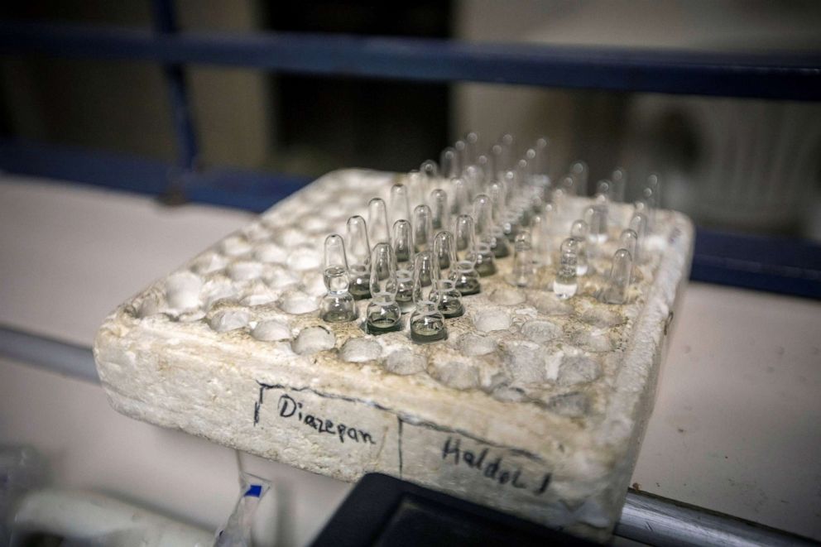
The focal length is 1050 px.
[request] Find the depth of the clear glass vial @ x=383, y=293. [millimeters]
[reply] 579 millimeters, roughly.
